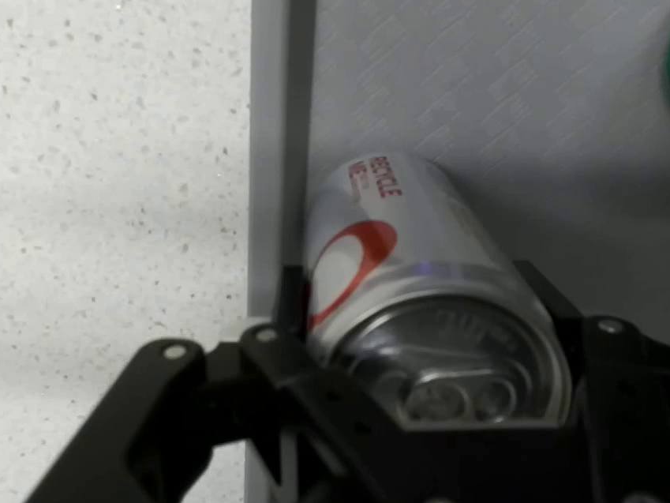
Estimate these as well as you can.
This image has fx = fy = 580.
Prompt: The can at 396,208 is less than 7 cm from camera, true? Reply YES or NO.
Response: NO

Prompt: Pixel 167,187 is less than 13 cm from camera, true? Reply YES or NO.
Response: NO

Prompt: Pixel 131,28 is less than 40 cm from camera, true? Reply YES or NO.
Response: YES

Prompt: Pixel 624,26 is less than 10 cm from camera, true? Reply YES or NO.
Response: NO

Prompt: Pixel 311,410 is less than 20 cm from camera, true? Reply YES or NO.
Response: YES

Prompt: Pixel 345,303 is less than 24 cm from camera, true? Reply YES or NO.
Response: YES

